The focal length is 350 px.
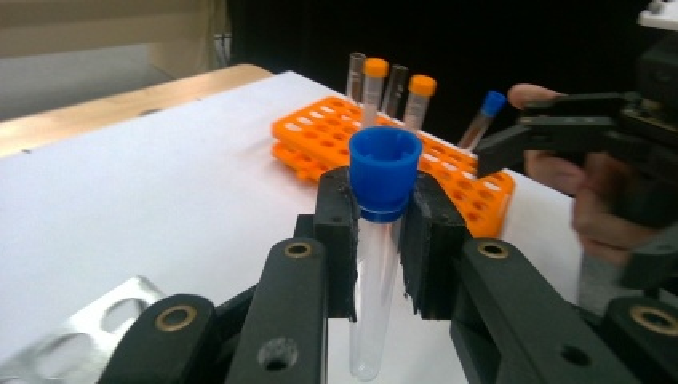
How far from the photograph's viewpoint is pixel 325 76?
1332mm

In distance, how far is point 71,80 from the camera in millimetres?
1704

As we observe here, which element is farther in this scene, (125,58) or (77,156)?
(125,58)

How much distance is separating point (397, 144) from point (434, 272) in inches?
1.38

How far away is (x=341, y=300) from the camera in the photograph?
0.085 m

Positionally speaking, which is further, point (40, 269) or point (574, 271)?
point (574, 271)

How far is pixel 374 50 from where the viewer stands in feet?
3.801

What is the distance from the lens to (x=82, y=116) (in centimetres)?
43.2

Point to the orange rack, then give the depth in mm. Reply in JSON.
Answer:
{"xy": [336, 133], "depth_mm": 374}

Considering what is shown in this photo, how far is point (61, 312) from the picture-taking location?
223mm

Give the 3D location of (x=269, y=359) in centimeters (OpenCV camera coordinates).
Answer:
(-1.0, 2.3, 4.8)

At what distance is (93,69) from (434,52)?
1794 mm

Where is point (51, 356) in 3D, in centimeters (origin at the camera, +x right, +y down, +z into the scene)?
(-11.5, 6.6, 13.8)

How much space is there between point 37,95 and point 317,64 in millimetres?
1299

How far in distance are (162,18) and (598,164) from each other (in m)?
1.768

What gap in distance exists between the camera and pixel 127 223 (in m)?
0.290

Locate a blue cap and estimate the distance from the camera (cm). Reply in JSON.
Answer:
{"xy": [488, 112], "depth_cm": 33.4}

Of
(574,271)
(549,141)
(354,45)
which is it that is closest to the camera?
(549,141)

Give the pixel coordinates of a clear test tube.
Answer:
[376,271]

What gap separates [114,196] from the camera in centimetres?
31.0
